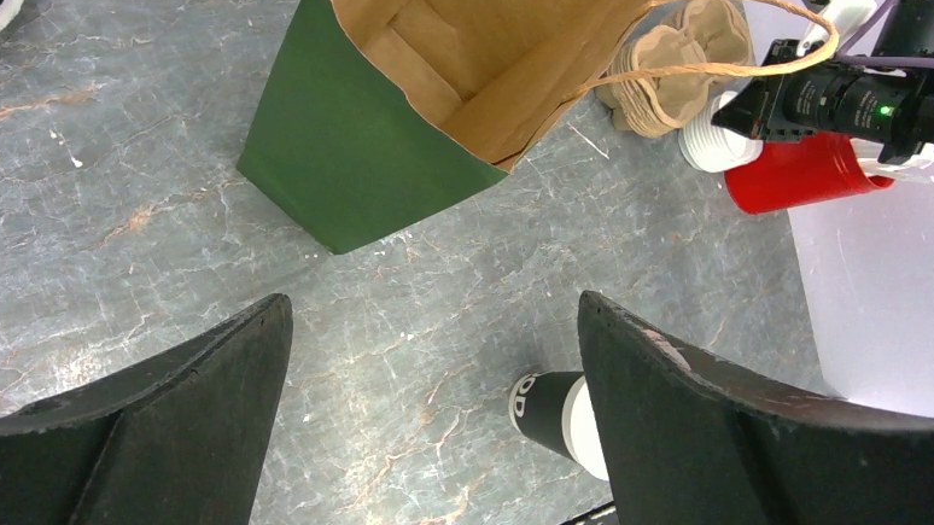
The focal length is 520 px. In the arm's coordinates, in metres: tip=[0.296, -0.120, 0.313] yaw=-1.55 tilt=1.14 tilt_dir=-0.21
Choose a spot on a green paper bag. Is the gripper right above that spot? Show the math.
Green paper bag: pixel (447, 36)
Where the gripper would land: (269, 329)
Gap right in the picture ≈ 0.133 m
Gap up in the picture ≈ 0.262 m
Picture right, in the arm's axes = (cos(yaw), sin(yaw)) = (cos(-1.55), sin(-1.55)) = (0.021, -1.000)
Picture up, in the arm's axes = (-sin(yaw), cos(yaw)) = (1.000, 0.021)
Move = gap right × picture right + gap up × picture up = 0.133 × (0.021, -1.000) + 0.262 × (1.000, 0.021) = (0.265, -0.127) m
New position = tip + move = (0.296, -0.120) + (0.265, -0.127) = (0.561, -0.247) m
Distance to move = √(0.265² + (-0.127)²) = 0.294 m
Lined up (within 0.02 m)? 0.294 ≥ 0.02, so no
